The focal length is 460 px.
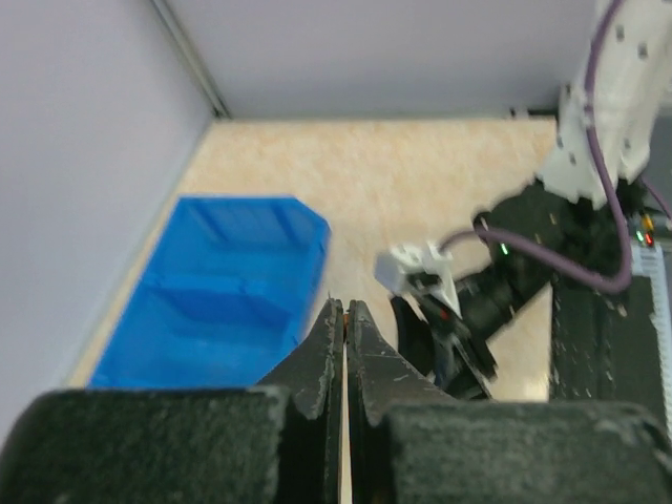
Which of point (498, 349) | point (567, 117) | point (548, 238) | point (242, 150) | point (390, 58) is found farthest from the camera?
point (242, 150)

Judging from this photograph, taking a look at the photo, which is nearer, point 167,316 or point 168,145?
point 167,316

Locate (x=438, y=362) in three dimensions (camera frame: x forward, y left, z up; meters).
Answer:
(0.392, -0.089, -0.096)

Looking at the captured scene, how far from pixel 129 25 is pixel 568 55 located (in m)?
0.773

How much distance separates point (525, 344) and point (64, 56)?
2.648 feet

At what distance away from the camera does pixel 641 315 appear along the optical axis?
0.554 meters

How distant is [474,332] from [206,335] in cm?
45.5

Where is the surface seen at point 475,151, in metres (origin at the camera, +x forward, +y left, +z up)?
(0.777, -0.240, 0.173)

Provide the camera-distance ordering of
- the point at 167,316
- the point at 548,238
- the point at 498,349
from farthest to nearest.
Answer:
1. the point at 167,316
2. the point at 498,349
3. the point at 548,238

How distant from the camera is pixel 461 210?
71.8 centimetres

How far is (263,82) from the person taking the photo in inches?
38.30

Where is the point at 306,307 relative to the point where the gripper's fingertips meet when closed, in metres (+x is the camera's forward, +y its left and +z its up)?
(0.498, 0.046, -0.059)

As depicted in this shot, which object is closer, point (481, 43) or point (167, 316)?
point (167, 316)

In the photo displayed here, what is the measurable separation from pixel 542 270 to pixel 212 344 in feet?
1.624

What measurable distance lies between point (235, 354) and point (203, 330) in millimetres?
77

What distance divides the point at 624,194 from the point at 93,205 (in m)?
0.798

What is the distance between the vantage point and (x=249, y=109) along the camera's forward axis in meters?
1.052

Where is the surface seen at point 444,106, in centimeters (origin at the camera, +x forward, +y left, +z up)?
(90.1, -21.7, 29.1)

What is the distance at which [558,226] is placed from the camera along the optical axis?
0.370 m

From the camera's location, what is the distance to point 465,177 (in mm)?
751

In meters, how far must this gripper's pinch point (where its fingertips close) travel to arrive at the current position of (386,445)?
0.111

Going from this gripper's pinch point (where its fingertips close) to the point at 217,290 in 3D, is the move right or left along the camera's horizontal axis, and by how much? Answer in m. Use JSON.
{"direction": "left", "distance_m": 0.162}

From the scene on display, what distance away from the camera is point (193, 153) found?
3.214ft

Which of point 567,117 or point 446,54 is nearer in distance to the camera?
point 567,117

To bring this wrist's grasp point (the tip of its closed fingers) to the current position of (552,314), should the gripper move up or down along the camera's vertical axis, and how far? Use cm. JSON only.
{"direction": "down", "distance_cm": 6.3}

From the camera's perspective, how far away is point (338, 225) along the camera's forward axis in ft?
2.510

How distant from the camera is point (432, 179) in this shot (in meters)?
0.767
